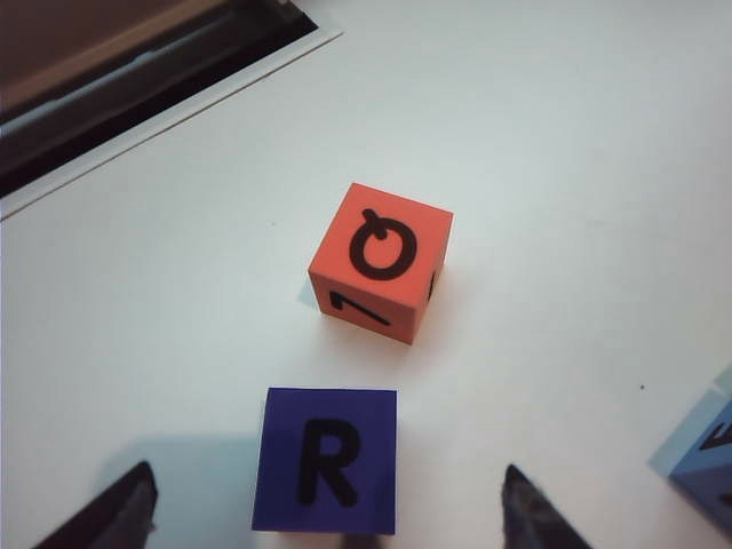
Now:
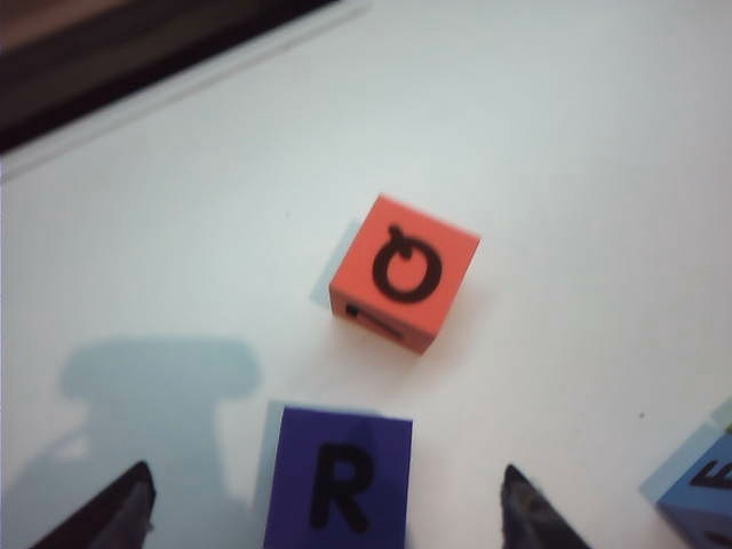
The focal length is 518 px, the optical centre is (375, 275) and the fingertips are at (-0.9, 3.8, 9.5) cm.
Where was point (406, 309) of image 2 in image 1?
[385, 285]
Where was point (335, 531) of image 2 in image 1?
[324, 506]
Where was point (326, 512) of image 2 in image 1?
[314, 488]
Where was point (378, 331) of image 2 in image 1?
[365, 322]
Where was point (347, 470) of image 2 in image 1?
[333, 444]
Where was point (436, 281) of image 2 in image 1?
[412, 257]
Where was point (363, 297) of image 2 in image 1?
[342, 279]
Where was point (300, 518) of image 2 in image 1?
[288, 496]
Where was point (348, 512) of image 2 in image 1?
[336, 486]
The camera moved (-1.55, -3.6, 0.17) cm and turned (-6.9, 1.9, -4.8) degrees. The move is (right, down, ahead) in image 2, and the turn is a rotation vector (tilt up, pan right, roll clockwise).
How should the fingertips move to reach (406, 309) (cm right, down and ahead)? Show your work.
In image 1: (385, 285)
Lens distortion: small
Without the rotation = (385, 285) rotated by (6.9, -1.9, 4.8) degrees = (370, 223)
Parallax in y = 223 − 309 = -86 px
Pixels from centre = 223 − 275 = -52 px
Depth = (focal length × move down − pixels from centre × move ahead) / parallax = (518 × (-3.6) − (-52) × 0.17) / (-86) = (-1864.8 − (-8.84)) / (-86) = -1855.96 / (-86) = 21.6 cm
Right of the camera = (x − centre x) × depth / focal length = (406 − 375) × 21.6 / 518 = 1.3 cm
Down from the camera = (y − centre y) × depth / focal length = (309 − 275) × 21.6 / 518 = 1.4 cm
Offset = (right, down, depth) − fingertips = (1.3, 1.4, 21.6) − (-0.9, 3.8, 9.5) = (2.2, -2.4, 12.1) cm
Between the fingers? no
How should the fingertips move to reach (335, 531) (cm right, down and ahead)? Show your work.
In image 1: (324, 506)
Lens distortion: small
Without the rotation = (324, 506) rotated by (6.9, -1.9, 4.8) degrees = (293, 430)
Parallax in y = 430 − 531 = -101 px
Pixels from centre = 430 − 275 = 155 px
Depth = (focal length × move down − pixels from centre × move ahead) / parallax = (518 × (-3.6) − 155 × 0.17) / (-101) = (-1864.8 − 26.35) / (-101) = -1891.15 / (-101) = 18.7 cm
Right of the camera = (x − centre x) × depth / focal length = (335 − 375) × 18.7 / 518 = -1.4 cm
Down from the camera = (y − centre y) × depth / focal length = (531 − 275) × 18.7 / 518 = 9.2 cm
Offset = (right, down, depth) − fingertips = (-1.4, 9.2, 18.7) − (-0.9, 3.8, 9.5) = (-0.5, 5.4, 9.2) cm
Between the fingers? no
